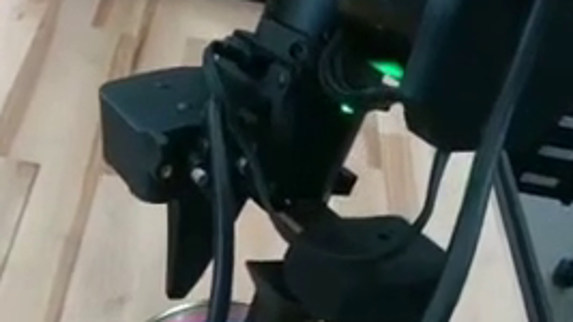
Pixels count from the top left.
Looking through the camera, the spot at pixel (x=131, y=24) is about sixty-five centimetres away.
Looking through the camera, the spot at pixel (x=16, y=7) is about sixty-three centimetres away.
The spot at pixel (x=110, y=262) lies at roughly forty-five centimetres from the camera.
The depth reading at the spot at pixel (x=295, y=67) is twenty-eight centimetres.
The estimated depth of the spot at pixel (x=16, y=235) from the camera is forty-five centimetres.
